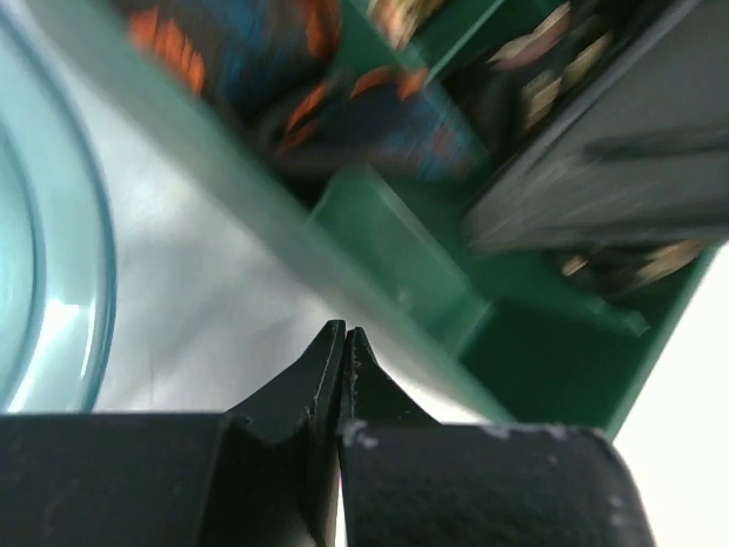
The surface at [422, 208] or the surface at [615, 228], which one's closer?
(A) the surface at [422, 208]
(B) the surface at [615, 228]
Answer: B
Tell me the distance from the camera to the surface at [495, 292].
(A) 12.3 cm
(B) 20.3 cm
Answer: B
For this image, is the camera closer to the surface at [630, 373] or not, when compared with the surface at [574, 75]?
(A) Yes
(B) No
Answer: B
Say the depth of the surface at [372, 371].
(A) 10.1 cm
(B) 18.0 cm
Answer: A
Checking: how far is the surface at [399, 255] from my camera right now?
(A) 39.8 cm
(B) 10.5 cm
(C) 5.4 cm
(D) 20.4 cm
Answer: D
